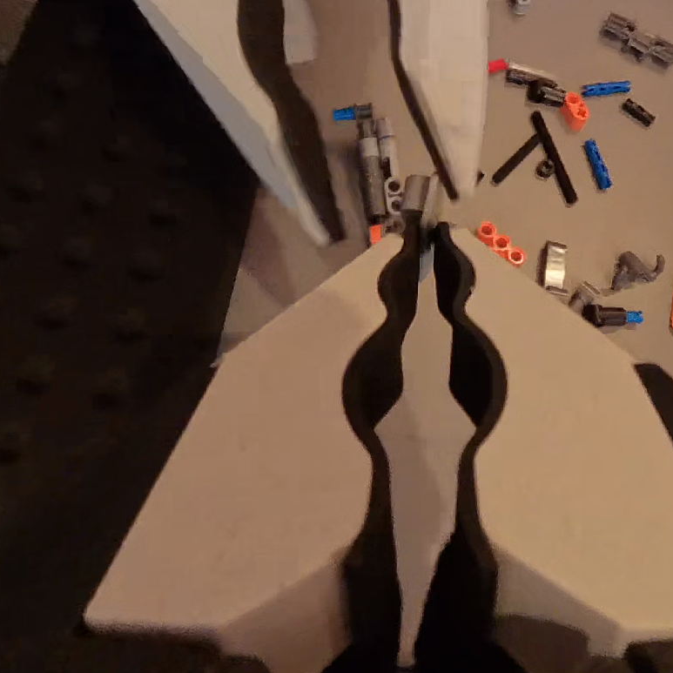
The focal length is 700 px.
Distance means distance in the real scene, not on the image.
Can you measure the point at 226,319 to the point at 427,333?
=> Roughly 7.5 centimeters
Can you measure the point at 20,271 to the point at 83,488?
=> Roughly 18.5 centimeters
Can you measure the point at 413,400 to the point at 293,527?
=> Roughly 18.9 centimeters
